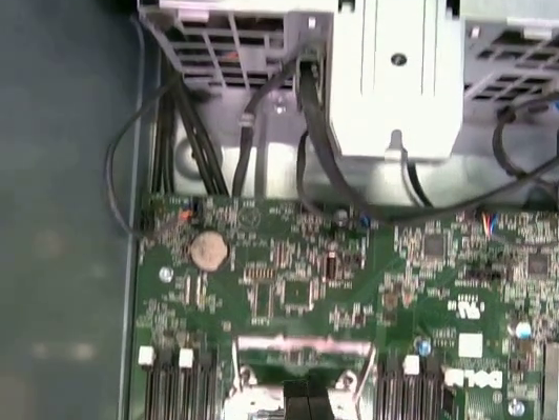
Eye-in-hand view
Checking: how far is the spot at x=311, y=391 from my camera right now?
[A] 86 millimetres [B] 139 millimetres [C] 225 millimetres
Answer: B
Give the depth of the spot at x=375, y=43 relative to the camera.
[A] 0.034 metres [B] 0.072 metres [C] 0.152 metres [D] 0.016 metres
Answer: C
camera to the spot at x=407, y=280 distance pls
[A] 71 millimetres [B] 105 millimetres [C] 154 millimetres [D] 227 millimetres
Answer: D
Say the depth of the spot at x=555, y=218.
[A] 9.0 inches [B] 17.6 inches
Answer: A
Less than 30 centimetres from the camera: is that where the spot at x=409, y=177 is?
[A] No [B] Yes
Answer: B
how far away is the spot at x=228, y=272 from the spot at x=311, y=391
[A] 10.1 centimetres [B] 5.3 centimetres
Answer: A
